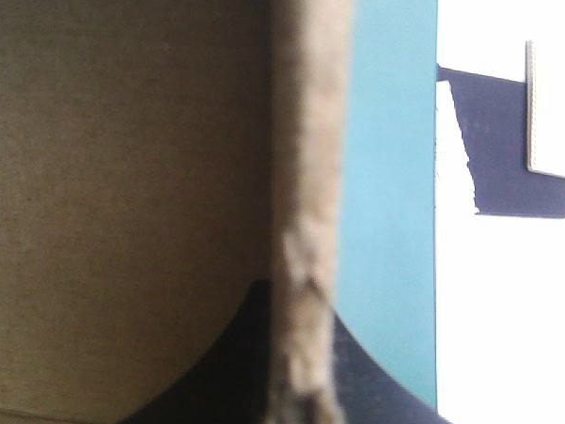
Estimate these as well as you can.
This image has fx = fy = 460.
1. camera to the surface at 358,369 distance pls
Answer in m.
0.080 m
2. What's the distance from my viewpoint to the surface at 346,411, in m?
0.068 m
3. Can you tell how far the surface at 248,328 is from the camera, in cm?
9.3 cm
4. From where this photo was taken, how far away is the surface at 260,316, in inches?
3.9 in
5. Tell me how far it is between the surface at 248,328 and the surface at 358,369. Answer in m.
0.024 m
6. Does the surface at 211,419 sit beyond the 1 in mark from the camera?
yep
